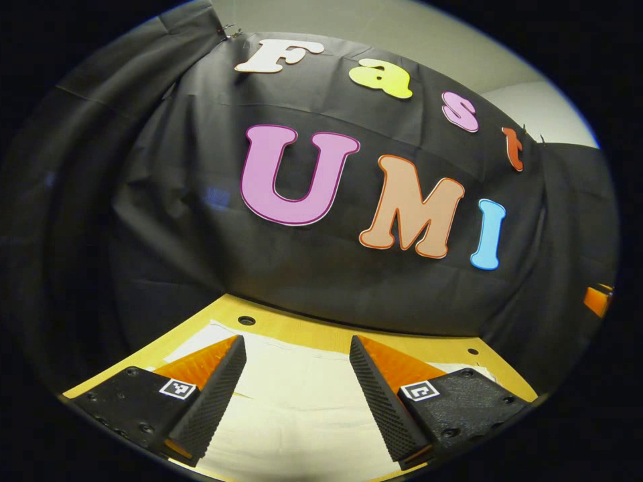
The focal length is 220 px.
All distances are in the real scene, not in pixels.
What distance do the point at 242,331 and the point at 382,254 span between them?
43.8 cm

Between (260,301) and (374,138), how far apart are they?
24.90 inches

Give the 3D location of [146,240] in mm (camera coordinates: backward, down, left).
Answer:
(-499, -4, 536)

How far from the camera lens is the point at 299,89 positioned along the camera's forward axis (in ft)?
1.51

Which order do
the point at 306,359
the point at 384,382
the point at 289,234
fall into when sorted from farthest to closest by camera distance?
the point at 289,234 → the point at 306,359 → the point at 384,382

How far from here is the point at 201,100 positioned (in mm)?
438

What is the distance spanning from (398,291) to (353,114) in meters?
0.60

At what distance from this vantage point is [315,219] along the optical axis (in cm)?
54.9

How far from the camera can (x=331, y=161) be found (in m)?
0.52

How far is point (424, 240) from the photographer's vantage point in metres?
0.58

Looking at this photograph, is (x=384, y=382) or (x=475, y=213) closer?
(x=384, y=382)

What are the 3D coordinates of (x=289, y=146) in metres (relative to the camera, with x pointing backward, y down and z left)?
(-0.505, -0.279, 0.078)

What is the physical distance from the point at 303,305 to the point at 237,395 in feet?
1.22

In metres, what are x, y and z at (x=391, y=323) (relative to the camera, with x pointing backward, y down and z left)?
(-0.630, 0.305, -0.235)

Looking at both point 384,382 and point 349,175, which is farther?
point 349,175

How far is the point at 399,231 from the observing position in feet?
1.87

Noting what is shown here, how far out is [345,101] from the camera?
0.48 meters

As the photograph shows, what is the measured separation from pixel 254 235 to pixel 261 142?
0.950ft

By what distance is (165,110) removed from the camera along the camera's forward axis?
422mm

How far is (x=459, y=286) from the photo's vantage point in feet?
2.05

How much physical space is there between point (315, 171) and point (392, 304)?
50.0 centimetres

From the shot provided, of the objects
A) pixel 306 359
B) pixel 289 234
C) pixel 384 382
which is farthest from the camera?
pixel 289 234

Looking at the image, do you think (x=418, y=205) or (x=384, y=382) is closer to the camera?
(x=384, y=382)
